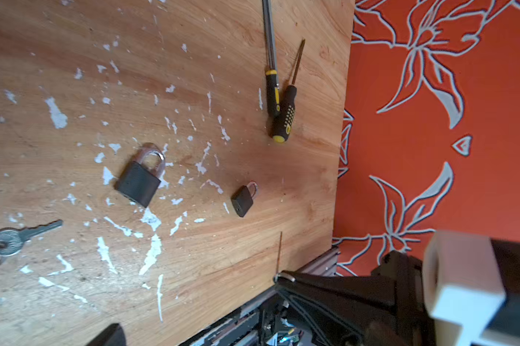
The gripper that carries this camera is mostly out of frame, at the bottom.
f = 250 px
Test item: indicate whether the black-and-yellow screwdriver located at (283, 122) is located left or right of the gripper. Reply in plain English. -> For alignment with the black-and-yellow screwdriver located at (283, 122), the direction of travel is right.
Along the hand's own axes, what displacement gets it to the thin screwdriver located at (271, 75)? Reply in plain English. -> The gripper-frame move from the fingertips to the thin screwdriver located at (271, 75) is 0.05 meters to the right, 0.07 meters up and 0.34 meters forward.
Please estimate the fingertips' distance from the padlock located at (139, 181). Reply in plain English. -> The padlock located at (139, 181) is located 0.17 meters from the end effector's fingertips.
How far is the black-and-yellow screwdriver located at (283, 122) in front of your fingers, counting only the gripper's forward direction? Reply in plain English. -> Looking down the gripper's axis, the fingertips are behind the black-and-yellow screwdriver located at (283, 122) by 0.32 meters.
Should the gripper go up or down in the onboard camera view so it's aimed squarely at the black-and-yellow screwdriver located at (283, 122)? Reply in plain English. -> Pointing the TCP at the black-and-yellow screwdriver located at (283, 122) means moving it in the image up.
